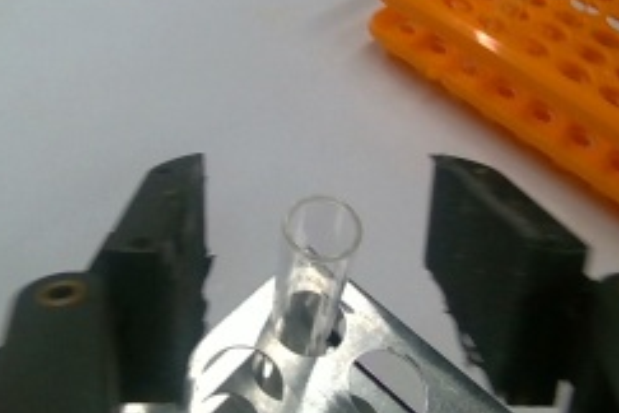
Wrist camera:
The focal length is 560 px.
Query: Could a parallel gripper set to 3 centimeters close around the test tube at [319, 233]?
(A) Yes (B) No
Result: A
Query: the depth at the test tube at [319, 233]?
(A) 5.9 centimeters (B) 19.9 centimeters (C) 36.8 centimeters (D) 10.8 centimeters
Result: D
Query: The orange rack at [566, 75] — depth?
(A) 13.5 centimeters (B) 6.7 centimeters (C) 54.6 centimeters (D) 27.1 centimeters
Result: D
